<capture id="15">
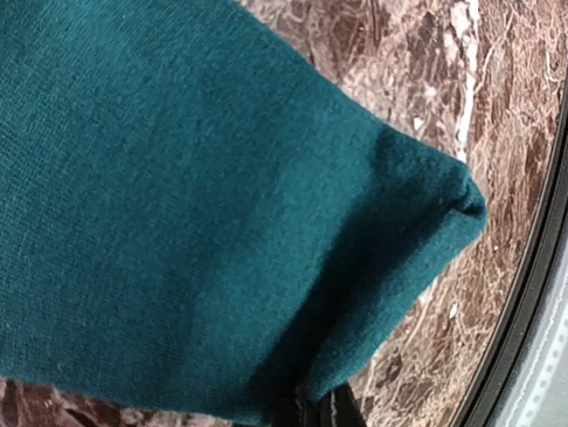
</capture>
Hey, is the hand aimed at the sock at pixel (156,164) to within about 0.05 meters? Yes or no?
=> no
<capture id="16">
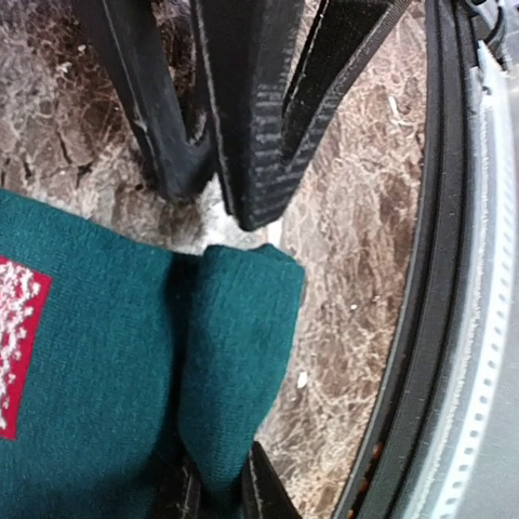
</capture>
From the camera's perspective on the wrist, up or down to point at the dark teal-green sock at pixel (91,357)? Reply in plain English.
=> Nudge it up.
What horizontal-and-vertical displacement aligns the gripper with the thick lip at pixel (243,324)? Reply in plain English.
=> 0.005 meters to the right and 0.038 meters up, roughly.
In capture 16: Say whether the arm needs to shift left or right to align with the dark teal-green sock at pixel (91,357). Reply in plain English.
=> I'd say left.
